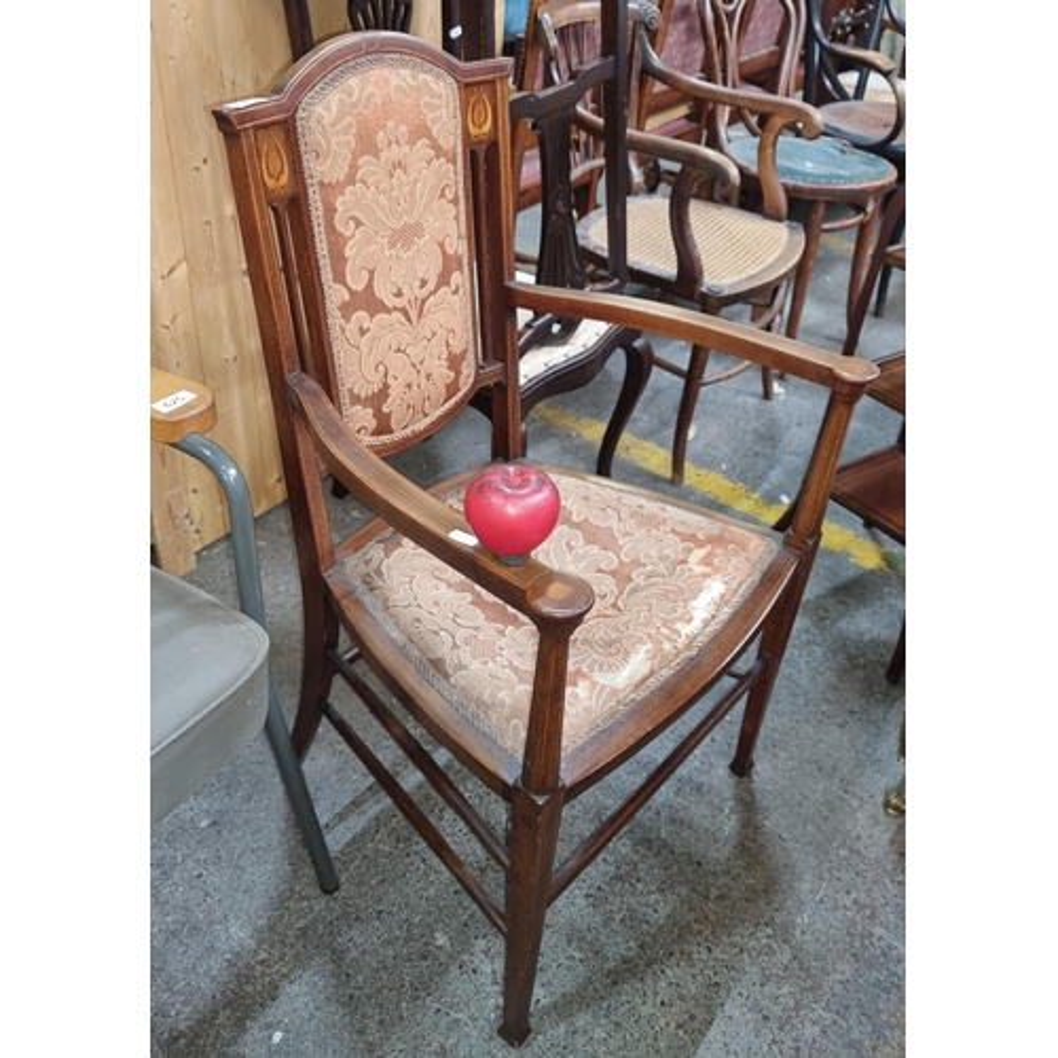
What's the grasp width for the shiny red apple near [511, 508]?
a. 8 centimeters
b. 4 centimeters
a.
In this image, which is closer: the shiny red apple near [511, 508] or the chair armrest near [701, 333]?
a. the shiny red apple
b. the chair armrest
a.
